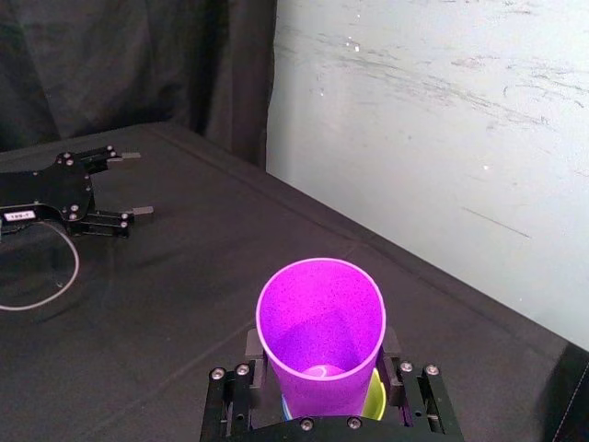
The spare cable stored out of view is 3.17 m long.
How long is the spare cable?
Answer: 3.17 m
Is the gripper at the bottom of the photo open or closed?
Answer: Its fingers are apart, partly open around an object.
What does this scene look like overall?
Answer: A wrist camera looks over a surface covered in black cloth, with a bright purple cup near the bottom of the view. Another black robot gripper is on the left. A black curtain and a scuffed, pale wall form the background.
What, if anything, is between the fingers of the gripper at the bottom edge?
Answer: A purple cup is between the fingers.
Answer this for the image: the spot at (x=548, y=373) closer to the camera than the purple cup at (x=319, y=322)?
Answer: No
